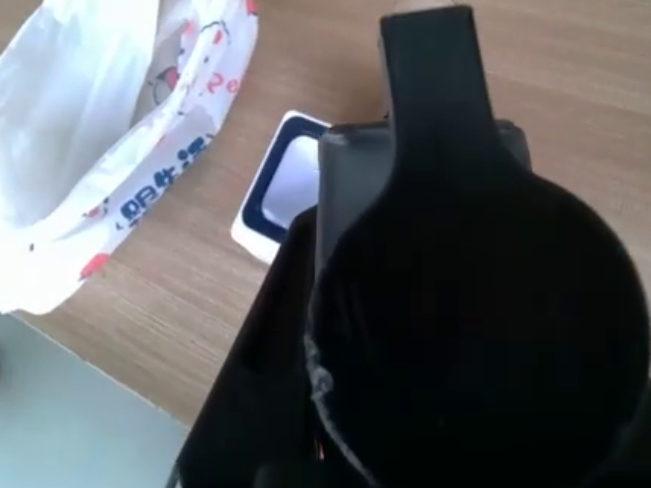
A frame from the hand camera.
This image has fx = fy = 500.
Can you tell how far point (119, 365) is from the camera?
41.1 centimetres

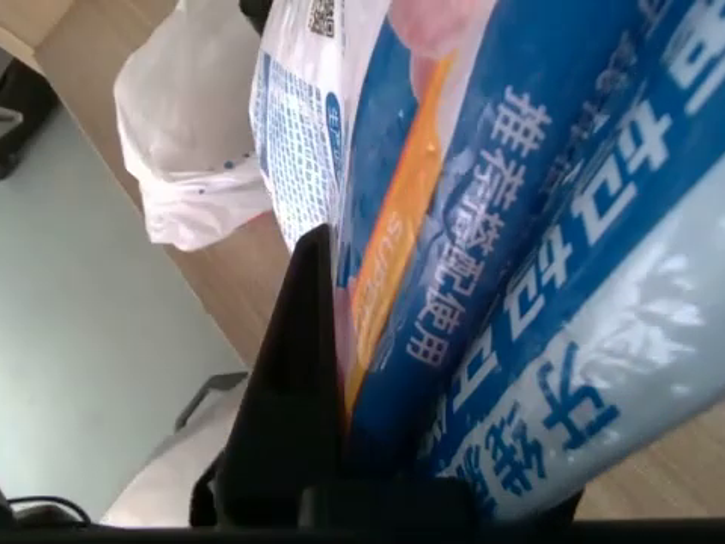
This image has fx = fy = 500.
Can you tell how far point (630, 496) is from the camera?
26.7 centimetres

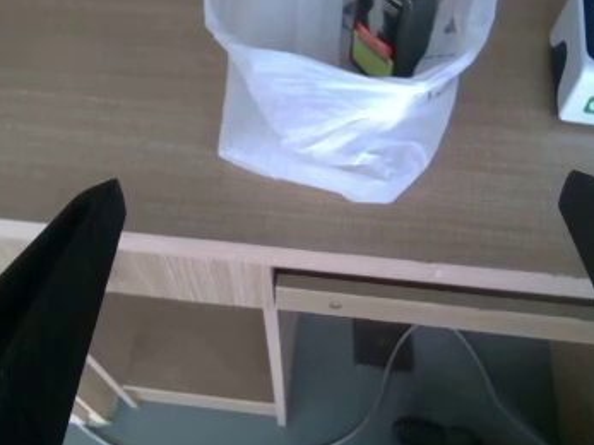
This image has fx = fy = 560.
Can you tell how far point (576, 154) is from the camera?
44.7 centimetres

